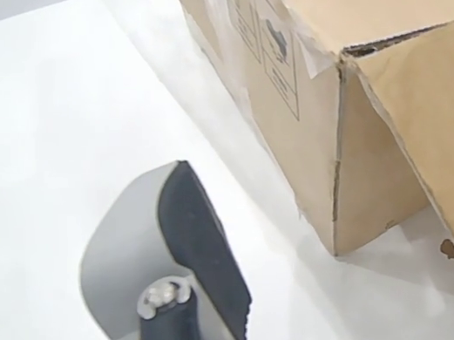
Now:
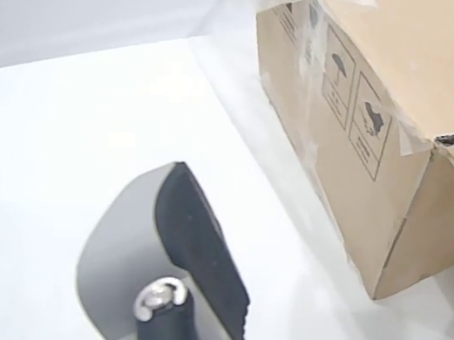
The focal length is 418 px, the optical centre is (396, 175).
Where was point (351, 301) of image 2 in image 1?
[312, 263]
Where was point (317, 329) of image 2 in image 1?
[275, 298]
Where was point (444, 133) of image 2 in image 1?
[356, 43]
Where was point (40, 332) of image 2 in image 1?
out of view
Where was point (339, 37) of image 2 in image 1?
out of view
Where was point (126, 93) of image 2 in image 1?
[35, 62]
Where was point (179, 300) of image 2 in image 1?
on the gripper
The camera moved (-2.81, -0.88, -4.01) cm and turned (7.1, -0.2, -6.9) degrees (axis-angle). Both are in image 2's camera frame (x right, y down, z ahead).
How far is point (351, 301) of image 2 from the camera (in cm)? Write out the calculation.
Match in image 1: (312, 263)
Lens distortion: small
With the camera's turn undone = (312, 263) rotated by (-7.1, 0.2, 6.9) degrees = (297, 307)
Shift in x = 297 - 351 = -54 px
Pixels from centre = 297 - 396 = -99 px
Depth = (focal length · move right - pixels from centre · move ahead) / shift = (418 · (-2.81) - (-99) · (-4.01)) / (-54) = (-1174.58 - 396.99) / (-54) = -1571.57 / (-54) = 29.1 cm
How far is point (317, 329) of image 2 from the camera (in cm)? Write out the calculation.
Match in image 1: (275, 298)
Lens distortion: small
With the camera's turn undone = (275, 298) rotated by (-7.1, 0.2, 6.9) degrees = (254, 340)
Shift in x = 254 - 317 = -63 px
Pixels from centre = 254 - 396 = -142 px
Depth = (focal length · move right - pixels from centre · move ahead) / shift = (418 · (-2.81) - (-142) · (-4.01)) / (-63) = (-1174.58 - 569.42) / (-63) = -1744 / (-63) = 27.7 cm
